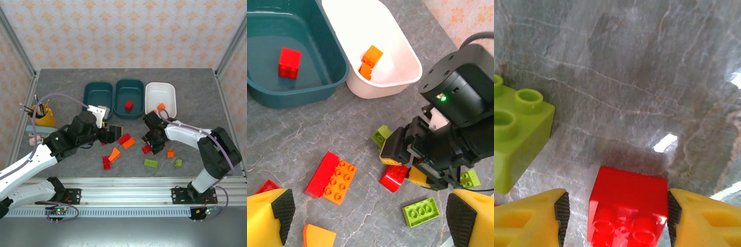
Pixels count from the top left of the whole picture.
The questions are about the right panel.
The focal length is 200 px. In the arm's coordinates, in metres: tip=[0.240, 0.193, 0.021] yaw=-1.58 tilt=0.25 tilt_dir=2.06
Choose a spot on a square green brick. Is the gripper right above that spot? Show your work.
Square green brick: at (496, 139)
Where the gripper would land: (617, 197)
Offset right in the image ≈ -0.030 m
Offset up in the image ≈ 0.046 m
Image right, in the arm's axes = (cos(yaw), sin(yaw)) = (cos(-1.58), sin(-1.58)) = (-0.009, -1.000)
Image up, in the arm's axes = (-sin(yaw), cos(yaw)) = (1.000, -0.009)
Move = offset right × image right + offset up × image up = -0.030 × (-0.009, -1.000) + 0.046 × (1.000, -0.009) = (0.046, 0.030) m
Goal = tip + move = (0.240, 0.193) + (0.046, 0.030) = (0.286, 0.223) m
Length of the move = √(0.046² + 0.030²) = 0.055 m
Lined up (within 0.02 m)? 0.055 ≥ 0.02, so no
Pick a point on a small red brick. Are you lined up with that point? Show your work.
Small red brick: at (629, 201)
Where the gripper would land: (617, 197)
Offset right in the image ≈ 0.007 m
Offset up in the image ≈ 0.012 m
Image right, in the arm's axes = (cos(yaw), sin(yaw)) = (cos(-1.58), sin(-1.58)) = (-0.009, -1.000)
Image up, in the arm's axes = (-sin(yaw), cos(yaw)) = (1.000, -0.009)
Move = offset right × image right + offset up × image up = 0.007 × (-0.009, -1.000) + 0.012 × (1.000, -0.009) = (0.012, -0.007) m
Goal = tip + move = (0.240, 0.193) + (0.012, -0.007) = (0.252, 0.186) m
Length of the move = √(0.012² + (-0.007)²) = 0.014 m
Lined up (within 0.02 m)? 0.014 < 0.02, so yes
